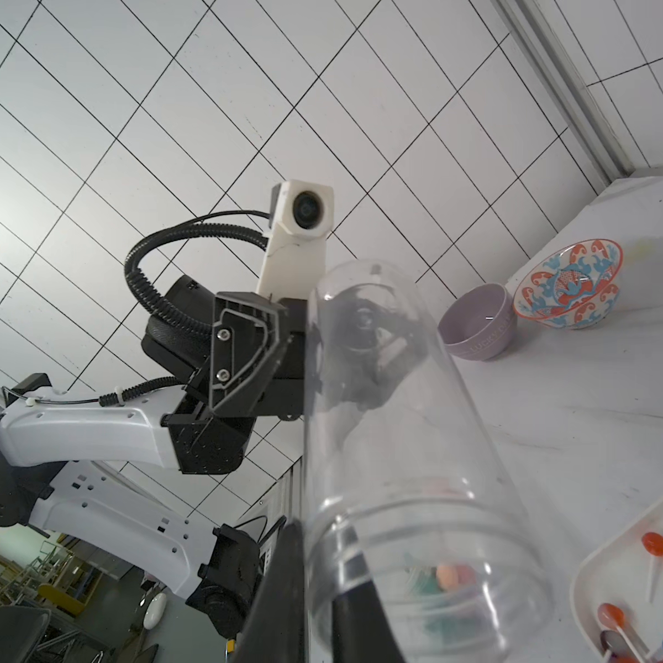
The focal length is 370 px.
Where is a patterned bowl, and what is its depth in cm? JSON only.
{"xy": [574, 282], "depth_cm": 48.0}
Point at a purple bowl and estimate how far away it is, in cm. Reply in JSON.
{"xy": [486, 341], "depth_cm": 49.4}
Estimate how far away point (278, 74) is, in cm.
56.4
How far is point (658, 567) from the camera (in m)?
0.259
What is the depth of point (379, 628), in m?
0.061
